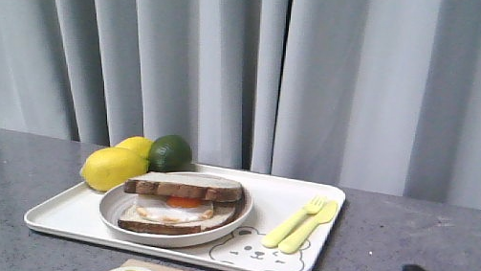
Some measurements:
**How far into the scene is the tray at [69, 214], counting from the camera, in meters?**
0.631 m

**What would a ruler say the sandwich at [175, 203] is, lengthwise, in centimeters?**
14.0 cm

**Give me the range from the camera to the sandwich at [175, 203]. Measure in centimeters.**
60.7 cm

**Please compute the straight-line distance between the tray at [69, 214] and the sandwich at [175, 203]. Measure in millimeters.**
149 mm

